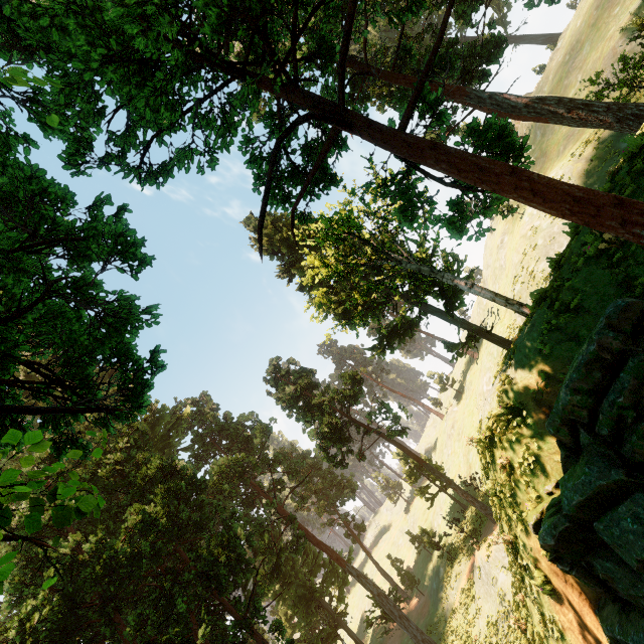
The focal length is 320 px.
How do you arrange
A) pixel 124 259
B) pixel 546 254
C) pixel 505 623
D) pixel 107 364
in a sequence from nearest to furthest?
pixel 124 259 → pixel 107 364 → pixel 505 623 → pixel 546 254

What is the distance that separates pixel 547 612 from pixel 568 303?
10508mm

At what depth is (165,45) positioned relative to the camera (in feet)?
17.0

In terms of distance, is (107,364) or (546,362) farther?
(107,364)

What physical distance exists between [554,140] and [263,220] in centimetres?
4661

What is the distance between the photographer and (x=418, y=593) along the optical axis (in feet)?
121

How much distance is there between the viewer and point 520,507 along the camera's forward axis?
35.7 ft

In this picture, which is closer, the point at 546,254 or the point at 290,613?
the point at 546,254

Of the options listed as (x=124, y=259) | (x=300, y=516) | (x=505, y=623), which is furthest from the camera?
(x=300, y=516)

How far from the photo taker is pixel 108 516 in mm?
23406

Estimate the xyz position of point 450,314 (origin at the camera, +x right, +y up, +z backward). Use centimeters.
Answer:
(923, 54, -2316)

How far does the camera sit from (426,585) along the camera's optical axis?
118 feet

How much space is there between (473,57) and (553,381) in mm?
23932

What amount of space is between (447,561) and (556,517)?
30.3m

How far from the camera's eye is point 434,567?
113ft

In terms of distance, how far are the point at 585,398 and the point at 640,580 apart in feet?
12.3

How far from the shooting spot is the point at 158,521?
19.6 metres

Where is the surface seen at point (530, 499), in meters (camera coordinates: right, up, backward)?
(6.70, -5.70, -10.33)

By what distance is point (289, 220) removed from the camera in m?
30.7

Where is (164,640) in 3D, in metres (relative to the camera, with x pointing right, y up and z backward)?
(-7.67, -15.51, -15.68)

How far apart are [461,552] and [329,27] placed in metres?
39.0

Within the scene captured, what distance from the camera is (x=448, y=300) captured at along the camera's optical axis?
23.2 m

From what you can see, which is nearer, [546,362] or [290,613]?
[546,362]
